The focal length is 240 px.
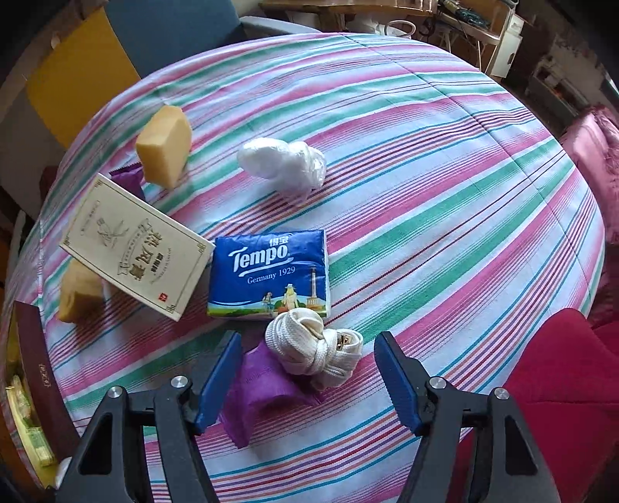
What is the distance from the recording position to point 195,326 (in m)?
0.161

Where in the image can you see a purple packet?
[258, 387]

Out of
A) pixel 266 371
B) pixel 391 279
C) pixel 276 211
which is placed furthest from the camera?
pixel 276 211

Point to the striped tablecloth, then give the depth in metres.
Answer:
(445, 162), 0.182 metres

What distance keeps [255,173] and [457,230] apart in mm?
163

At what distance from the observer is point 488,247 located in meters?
0.153

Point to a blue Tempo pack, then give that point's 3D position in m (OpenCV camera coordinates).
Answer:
(269, 277), at (-0.022, 0.004, 0.137)

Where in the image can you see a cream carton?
(136, 259)

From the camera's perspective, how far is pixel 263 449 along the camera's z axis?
128mm

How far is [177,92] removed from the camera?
0.241 m

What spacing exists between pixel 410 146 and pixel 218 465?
0.319m

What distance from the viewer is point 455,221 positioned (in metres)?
0.162

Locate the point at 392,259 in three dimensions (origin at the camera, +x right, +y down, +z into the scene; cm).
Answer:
(5.9, -0.8, 15.9)

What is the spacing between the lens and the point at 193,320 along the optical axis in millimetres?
163

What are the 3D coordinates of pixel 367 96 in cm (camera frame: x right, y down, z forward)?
(6.9, -20.2, 21.7)

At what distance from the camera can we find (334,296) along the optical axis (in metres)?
0.157

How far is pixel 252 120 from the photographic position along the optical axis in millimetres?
221

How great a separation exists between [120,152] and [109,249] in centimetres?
26.0

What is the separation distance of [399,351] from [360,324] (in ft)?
0.176

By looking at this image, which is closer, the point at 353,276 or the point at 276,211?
the point at 353,276

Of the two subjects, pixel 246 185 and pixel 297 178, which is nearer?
pixel 297 178

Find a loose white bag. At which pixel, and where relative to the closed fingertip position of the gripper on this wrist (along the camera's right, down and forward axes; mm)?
[281,162], offset (-20, -115, 31)
